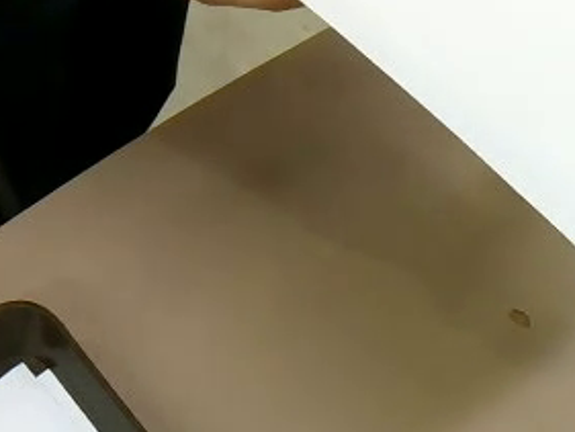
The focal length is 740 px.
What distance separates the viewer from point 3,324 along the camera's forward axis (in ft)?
1.216

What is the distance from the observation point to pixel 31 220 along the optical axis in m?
0.425

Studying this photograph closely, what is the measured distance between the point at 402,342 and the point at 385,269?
4.8 cm

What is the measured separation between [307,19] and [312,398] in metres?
1.413

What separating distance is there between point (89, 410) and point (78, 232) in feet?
0.355

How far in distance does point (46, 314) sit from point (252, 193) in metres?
0.151

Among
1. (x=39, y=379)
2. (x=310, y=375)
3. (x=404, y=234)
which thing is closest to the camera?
(x=39, y=379)

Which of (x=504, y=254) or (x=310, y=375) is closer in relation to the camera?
(x=310, y=375)

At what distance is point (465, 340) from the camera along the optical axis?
444 millimetres

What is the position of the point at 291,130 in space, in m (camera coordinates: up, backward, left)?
(0.057, -0.486, -0.002)

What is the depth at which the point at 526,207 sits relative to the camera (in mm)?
497

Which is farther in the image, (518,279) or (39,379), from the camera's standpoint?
(518,279)

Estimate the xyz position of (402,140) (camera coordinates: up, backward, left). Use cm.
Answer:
(5.3, -49.9, -7.7)

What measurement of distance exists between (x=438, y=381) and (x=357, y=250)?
9.5 cm

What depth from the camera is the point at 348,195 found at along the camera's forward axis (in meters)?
0.472

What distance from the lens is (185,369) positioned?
0.404m

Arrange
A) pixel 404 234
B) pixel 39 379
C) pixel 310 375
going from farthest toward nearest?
1. pixel 404 234
2. pixel 310 375
3. pixel 39 379

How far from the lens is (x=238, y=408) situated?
0.400 m

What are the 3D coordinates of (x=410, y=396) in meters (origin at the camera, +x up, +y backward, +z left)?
(-0.105, -0.422, -0.072)

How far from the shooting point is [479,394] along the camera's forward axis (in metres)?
0.431

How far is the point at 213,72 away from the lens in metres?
1.593

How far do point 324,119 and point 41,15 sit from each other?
272 millimetres
